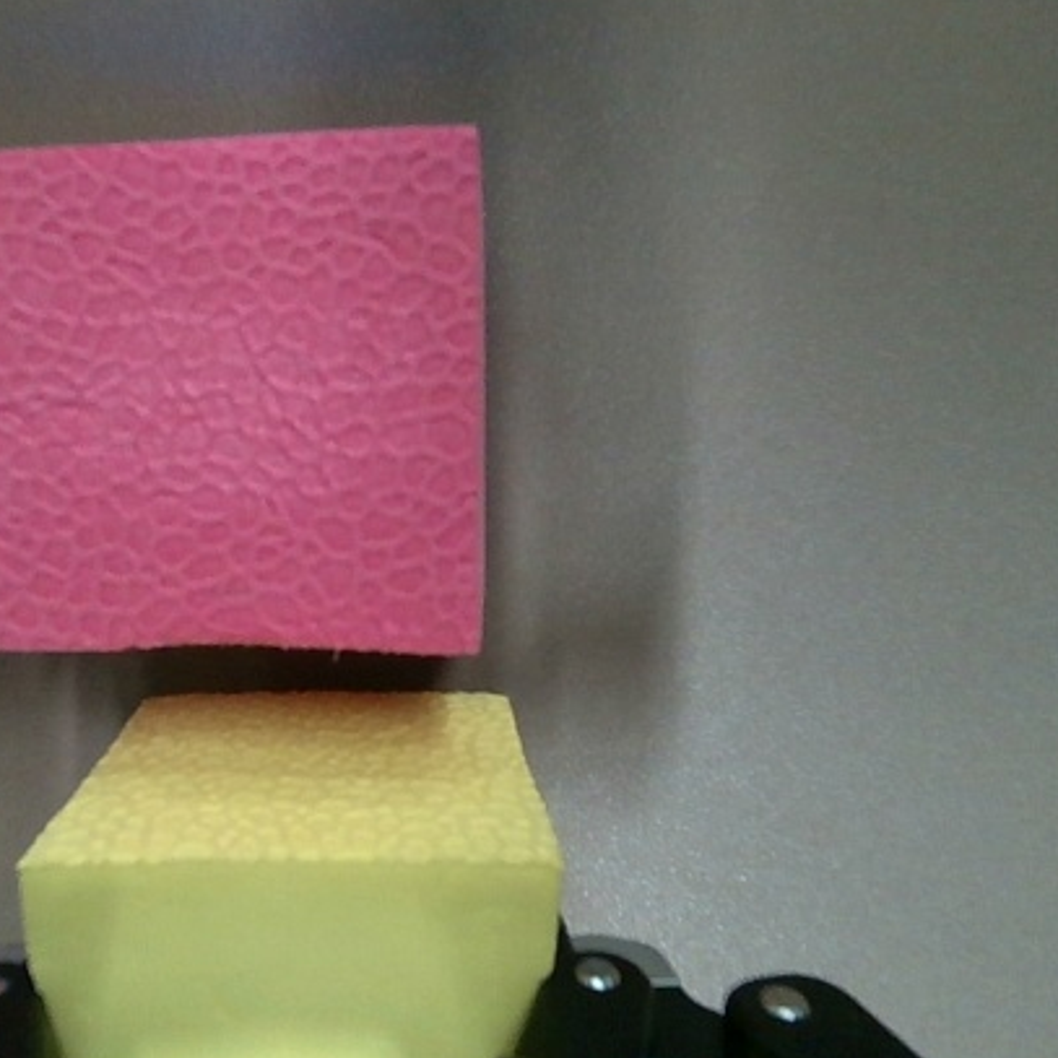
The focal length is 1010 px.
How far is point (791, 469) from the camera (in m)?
0.166
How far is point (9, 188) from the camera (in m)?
0.121
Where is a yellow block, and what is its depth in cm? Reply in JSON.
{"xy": [289, 908], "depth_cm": 10.5}
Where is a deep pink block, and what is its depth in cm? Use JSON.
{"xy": [227, 331], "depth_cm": 12.0}
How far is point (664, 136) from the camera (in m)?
0.163
